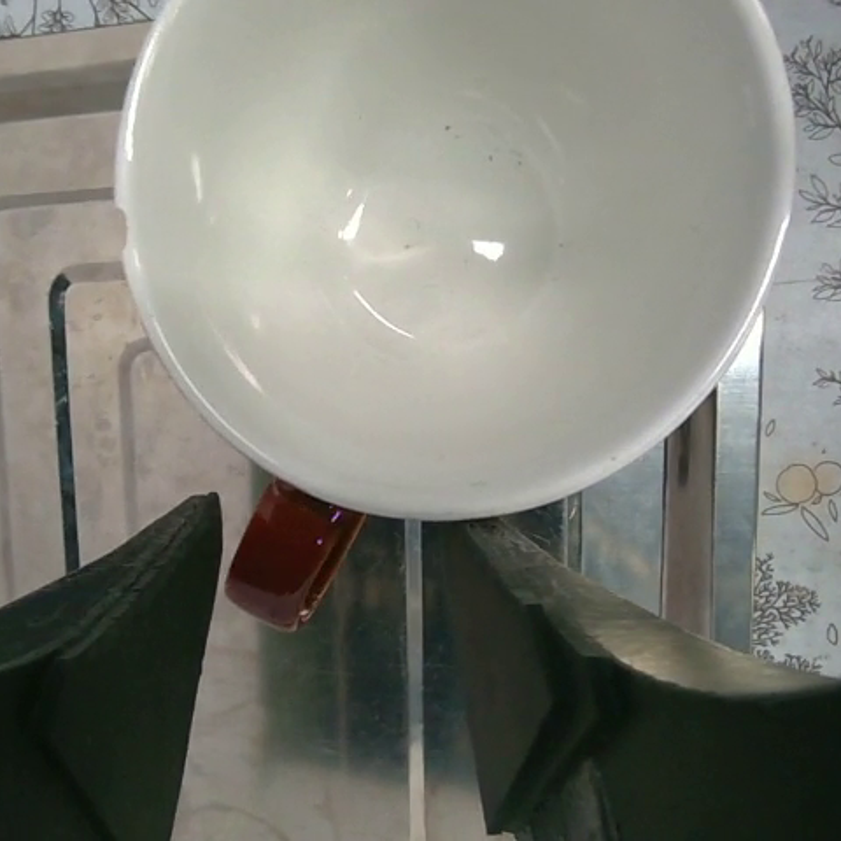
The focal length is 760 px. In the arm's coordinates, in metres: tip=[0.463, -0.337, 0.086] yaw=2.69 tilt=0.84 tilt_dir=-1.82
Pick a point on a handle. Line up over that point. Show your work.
Handle: pixel (302, 530)
Going straight down, the gripper lands at: (329, 523)
Gap right in the picture ≈ -0.003 m
Gap up in the picture ≈ 0.001 m
Picture right, in the arm's axes = (cos(yaw), sin(yaw)) = (cos(2.69), sin(2.69)) = (-0.900, 0.436)
Picture up, in the arm's axes = (-sin(yaw), cos(yaw)) = (-0.436, -0.900)
Move = gap right × picture right + gap up × picture up = -0.003 × (-0.900, 0.436) + 0.001 × (-0.436, -0.900) = (0.002, -0.002) m
Goal = tip + move = (0.463, -0.337) + (0.002, -0.002) = (0.465, -0.339) m
Distance to move = √(0.002² + (-0.002)²) = 0.003 m
Lined up to begin with (within 0.02 m)? 0.003 < 0.02, so yes
